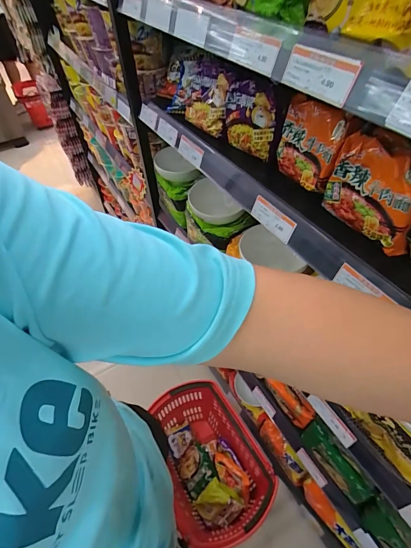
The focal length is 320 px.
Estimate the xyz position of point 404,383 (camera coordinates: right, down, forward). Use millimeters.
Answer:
(133, 73, 212)

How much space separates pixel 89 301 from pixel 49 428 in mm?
84

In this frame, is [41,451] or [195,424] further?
[195,424]

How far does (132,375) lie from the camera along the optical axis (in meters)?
1.10

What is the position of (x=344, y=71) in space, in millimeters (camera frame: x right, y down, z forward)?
(138, -202, 317)

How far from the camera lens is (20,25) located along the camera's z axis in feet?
5.65

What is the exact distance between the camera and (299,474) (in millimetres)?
1062

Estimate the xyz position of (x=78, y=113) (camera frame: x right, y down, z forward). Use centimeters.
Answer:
(-73.0, -92.3, 182.6)

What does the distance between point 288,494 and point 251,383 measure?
51.5 cm

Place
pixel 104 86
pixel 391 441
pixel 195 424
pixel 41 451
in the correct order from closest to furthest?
1. pixel 41 451
2. pixel 391 441
3. pixel 104 86
4. pixel 195 424

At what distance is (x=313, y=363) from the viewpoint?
0.744 feet

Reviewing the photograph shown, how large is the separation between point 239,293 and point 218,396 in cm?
100.6

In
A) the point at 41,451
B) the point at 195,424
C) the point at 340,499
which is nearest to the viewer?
the point at 41,451

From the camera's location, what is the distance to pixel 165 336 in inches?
8.28

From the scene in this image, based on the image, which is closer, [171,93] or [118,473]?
[118,473]

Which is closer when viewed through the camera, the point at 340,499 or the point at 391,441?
the point at 391,441

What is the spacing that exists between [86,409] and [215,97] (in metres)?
0.65

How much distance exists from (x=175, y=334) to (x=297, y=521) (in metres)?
1.31

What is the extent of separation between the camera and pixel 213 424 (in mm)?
1317

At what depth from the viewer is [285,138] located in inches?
21.33

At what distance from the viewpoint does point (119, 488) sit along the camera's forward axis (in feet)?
0.96

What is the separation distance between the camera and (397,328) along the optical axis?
0.21 m

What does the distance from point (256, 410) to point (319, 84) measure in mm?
1085
